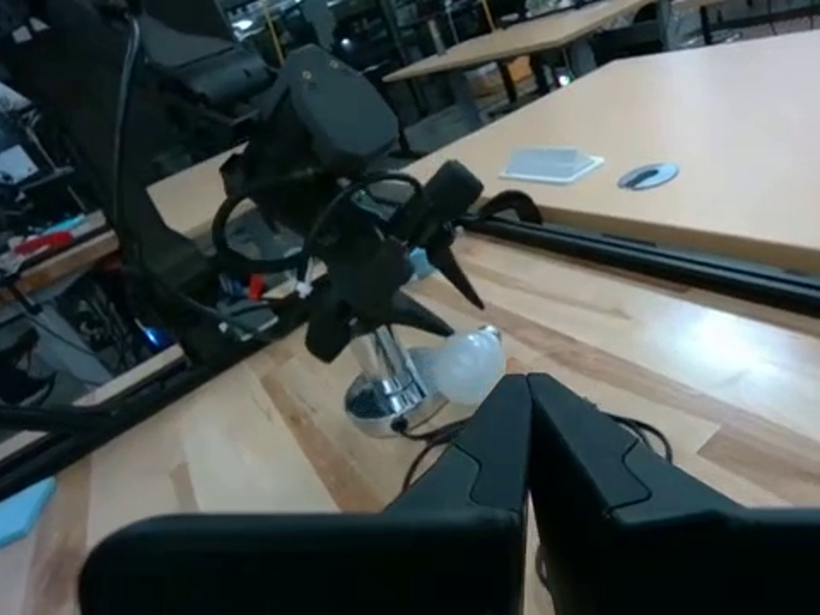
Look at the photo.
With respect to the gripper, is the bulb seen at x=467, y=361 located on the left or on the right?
left
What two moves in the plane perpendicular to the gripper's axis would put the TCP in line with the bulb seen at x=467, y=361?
Left by 2.8 centimeters, down by 13.8 centimeters
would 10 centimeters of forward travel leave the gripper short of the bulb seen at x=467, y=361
Yes
